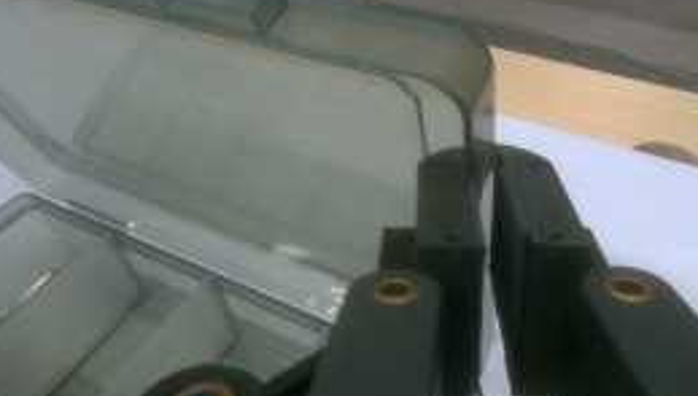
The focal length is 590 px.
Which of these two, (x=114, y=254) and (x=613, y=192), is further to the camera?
(x=613, y=192)

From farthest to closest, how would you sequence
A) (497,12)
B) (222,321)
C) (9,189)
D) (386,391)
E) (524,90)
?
1. (497,12)
2. (524,90)
3. (9,189)
4. (222,321)
5. (386,391)

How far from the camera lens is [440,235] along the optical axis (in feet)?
0.25

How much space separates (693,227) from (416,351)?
0.26 metres

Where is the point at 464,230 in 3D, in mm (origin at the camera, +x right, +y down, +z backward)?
(16, 4, -78)

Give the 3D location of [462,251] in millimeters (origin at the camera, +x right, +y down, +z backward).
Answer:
(15, 7, -74)

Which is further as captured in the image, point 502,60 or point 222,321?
point 502,60

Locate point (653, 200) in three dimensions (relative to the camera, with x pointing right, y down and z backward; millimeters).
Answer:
(151, 2, -274)

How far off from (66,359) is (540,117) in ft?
0.91

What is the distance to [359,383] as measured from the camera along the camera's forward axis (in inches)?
2.22

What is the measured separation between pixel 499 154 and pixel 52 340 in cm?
19.2

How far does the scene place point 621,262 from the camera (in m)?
0.25

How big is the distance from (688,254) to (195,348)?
21.2 centimetres

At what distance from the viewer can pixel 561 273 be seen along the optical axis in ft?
0.24

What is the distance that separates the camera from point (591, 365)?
63 mm

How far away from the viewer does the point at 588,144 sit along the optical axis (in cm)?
30.5

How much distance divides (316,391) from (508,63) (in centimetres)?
37.9

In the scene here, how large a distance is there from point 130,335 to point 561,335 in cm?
21.4

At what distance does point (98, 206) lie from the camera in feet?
0.84

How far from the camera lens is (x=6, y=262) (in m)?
0.26

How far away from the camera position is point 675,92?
0.36 m

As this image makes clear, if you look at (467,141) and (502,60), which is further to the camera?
(502,60)

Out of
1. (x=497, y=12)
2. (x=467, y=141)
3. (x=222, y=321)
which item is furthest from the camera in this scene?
(x=497, y=12)
